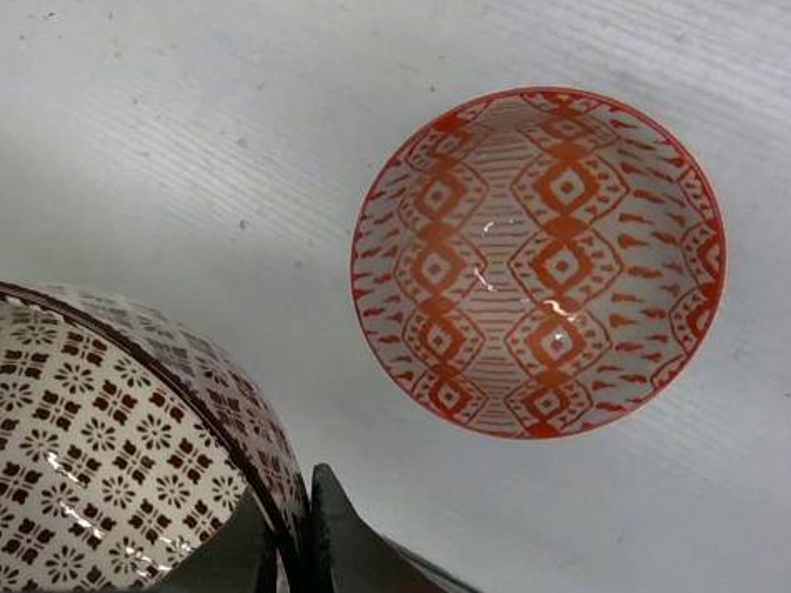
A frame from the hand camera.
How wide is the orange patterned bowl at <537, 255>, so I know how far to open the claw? 11.5 cm.
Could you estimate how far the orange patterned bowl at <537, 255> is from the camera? 25.4 cm.
